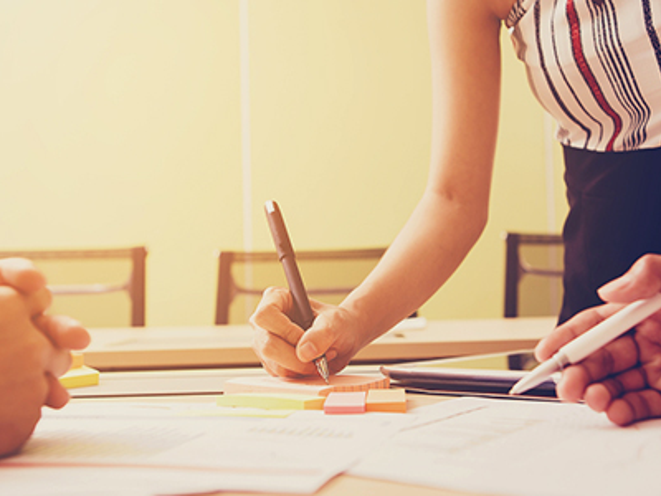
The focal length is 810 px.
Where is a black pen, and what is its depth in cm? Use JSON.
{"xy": [293, 278], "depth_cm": 57.4}
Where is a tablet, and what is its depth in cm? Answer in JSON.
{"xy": [465, 381], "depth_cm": 51.3}
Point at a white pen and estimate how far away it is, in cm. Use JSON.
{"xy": [615, 324], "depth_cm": 39.1}
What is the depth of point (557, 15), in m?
0.673
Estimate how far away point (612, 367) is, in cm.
41.8
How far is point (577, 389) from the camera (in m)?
0.396
